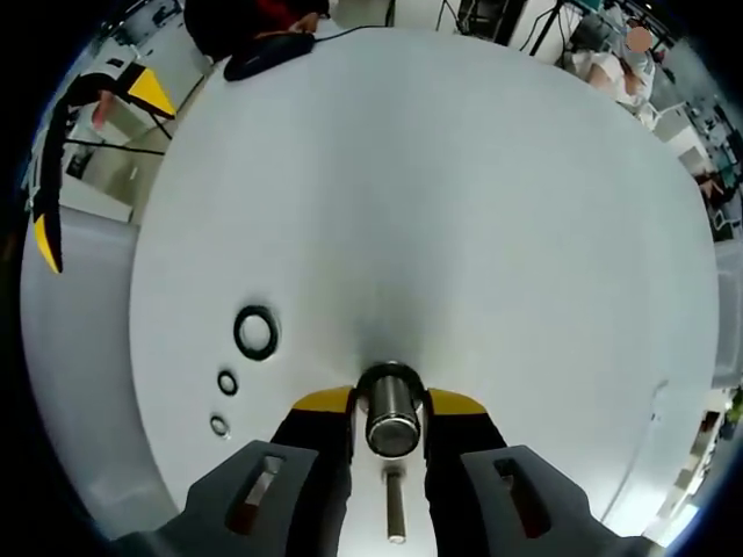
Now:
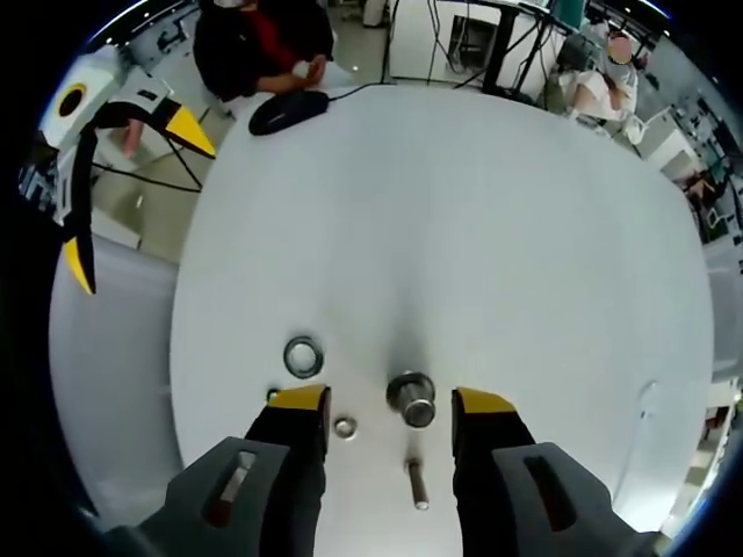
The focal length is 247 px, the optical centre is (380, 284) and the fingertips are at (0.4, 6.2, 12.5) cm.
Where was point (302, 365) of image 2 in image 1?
[255, 344]
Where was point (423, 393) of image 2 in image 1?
[402, 400]
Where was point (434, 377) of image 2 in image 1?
[421, 369]
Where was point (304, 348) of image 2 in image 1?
[258, 322]
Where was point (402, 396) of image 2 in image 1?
[377, 393]
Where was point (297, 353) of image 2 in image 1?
[250, 327]
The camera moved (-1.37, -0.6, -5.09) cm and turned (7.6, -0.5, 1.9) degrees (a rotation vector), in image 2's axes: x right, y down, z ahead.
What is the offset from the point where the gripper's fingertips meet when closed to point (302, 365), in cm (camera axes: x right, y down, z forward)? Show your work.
In image 1: (255, 344)
Lens distortion: too large to triangulate
Depth ≈ 18.9 cm
Right of the camera ≈ -6.5 cm
Down from the camera ≈ 6.8 cm
From the fingertips = (right, down, depth) − fingertips = (-6.5, 6.8, 18.9) − (0.4, 6.2, 12.5) = (-6.9, 0.6, 6.4) cm
Between the fingers? no
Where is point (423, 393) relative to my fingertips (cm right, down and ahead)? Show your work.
In image 1: (402, 400)
Lens distortion: small
Without the rotation = (402, 400) rotated by (-7.6, 0.5, -1.9) degrees = (411, 442)
Parallax in y = 442 − 393 = 49 px
Pixels from centre = 442 − 284 = 158 px
Depth = (focal length × move down − pixels from centre × move ahead) ÷ parallax = (247 × (-0.6) − 158 × (-5.09)) ÷ 49 = (-148.2 − (-804.22)) ÷ 49 = 656.02 ÷ 49 = 13.4 cm
Right of the camera ≈ 2.5 cm
Down from the camera ≈ 6.5 cm
From the fingertips = (right, down, depth) − fingertips = (2.5, 6.5, 13.4) − (0.4, 6.2, 12.5) = (2.1, 0.3, 0.9) cm
Between the fingers? maybe
